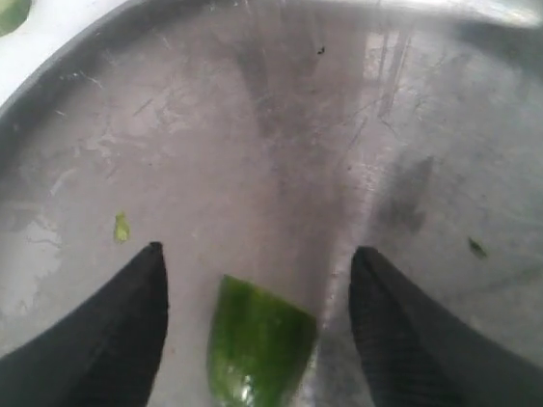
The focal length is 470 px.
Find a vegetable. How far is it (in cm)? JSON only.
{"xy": [260, 345], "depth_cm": 13.0}
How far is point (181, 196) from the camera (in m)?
0.16
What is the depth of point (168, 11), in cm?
17.8
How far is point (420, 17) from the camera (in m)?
0.17
